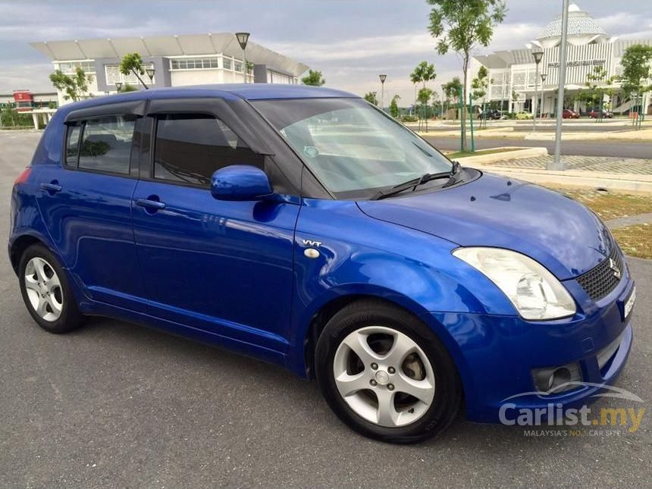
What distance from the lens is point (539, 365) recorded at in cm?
229

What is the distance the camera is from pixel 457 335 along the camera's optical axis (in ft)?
7.55

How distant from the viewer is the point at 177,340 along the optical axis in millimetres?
4008

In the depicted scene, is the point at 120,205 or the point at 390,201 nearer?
the point at 390,201

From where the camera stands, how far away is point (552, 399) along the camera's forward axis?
2369mm

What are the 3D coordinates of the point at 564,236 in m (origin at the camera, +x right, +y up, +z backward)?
(1.15, 0.04, -2.65)

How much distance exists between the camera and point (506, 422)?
7.91 feet

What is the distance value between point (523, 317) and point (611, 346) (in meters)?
0.61

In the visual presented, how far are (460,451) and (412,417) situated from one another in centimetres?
28

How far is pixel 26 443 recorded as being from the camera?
2.79 metres

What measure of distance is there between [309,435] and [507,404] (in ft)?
3.26

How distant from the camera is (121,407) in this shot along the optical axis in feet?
10.2

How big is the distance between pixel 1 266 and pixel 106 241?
3510 mm

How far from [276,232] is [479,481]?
1472 millimetres

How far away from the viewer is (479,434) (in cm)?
271

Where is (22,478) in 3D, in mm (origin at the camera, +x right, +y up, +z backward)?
(-1386, -1069, -2510)

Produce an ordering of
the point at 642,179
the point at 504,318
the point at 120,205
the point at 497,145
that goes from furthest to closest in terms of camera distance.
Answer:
the point at 497,145 > the point at 642,179 > the point at 120,205 > the point at 504,318

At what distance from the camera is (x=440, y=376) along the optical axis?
2408mm

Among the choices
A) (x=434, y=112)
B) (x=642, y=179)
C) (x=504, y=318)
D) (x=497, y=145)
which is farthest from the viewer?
(x=434, y=112)

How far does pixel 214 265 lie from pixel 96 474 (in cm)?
115

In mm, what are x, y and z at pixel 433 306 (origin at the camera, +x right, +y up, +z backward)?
(453, -263, -2322)

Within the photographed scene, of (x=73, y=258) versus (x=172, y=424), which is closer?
(x=172, y=424)

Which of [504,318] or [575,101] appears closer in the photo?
[504,318]
